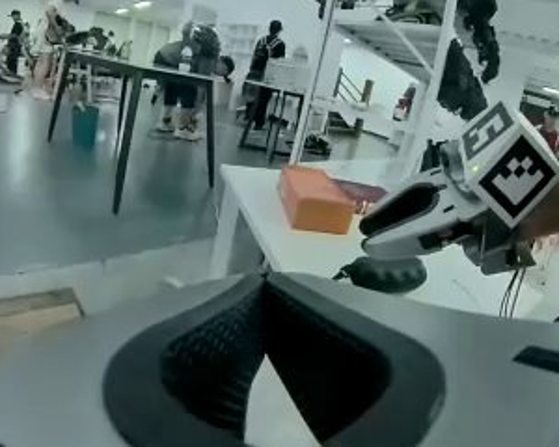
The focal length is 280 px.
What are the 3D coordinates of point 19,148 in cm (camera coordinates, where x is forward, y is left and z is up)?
(146.4, 181.3, 40.8)

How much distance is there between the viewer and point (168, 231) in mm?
1338

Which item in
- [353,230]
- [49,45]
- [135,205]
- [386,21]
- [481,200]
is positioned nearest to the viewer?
[481,200]

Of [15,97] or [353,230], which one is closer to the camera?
[353,230]

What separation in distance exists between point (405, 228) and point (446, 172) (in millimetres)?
72

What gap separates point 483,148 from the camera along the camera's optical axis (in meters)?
0.204

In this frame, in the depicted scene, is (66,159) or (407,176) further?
(66,159)

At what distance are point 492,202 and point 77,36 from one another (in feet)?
13.751

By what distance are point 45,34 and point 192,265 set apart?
3.528m

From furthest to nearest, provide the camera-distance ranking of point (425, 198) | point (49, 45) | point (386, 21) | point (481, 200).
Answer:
point (49, 45) > point (386, 21) > point (425, 198) > point (481, 200)

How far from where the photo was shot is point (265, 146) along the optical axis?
10.720 feet

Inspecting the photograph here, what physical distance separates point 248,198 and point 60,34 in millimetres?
3742

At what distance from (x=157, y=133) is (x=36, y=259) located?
210.9 centimetres

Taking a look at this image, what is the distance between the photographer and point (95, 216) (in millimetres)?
1221

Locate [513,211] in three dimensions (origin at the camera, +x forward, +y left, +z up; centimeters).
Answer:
(20.1, -19.0, -0.1)

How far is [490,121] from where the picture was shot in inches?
8.30

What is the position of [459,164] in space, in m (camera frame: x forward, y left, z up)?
(0.244, -0.172, 0.047)

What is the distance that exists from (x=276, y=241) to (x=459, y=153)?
414 millimetres

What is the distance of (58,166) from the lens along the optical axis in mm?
1462

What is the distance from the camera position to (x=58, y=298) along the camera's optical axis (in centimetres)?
89.9

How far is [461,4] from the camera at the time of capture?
84.5cm

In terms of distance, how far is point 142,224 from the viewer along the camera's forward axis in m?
1.308

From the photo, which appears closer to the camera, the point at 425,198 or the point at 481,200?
the point at 481,200
